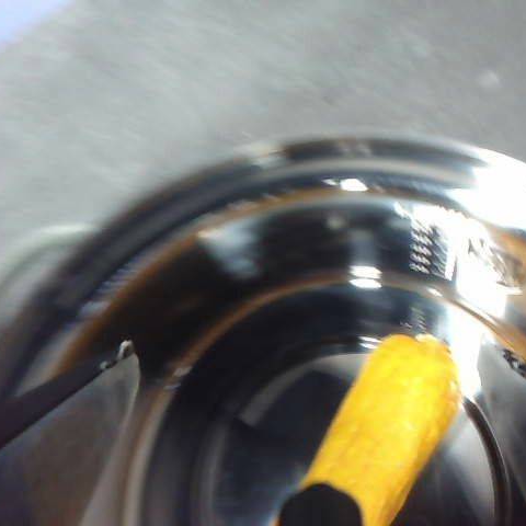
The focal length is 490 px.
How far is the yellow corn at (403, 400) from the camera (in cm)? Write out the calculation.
Actual size ≈ 6.7 cm
Edge pixels: (350, 497), (436, 341)
Apparent size = sqrt((436 - 350)^2 + (497 - 341)^2) = 178 px
Depth = focal length * actual size / apparent size = 490 * 6.7 / 178 = 18.4 cm
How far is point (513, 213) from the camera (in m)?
0.16
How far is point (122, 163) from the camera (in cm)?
39.1
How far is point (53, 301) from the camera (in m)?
0.18
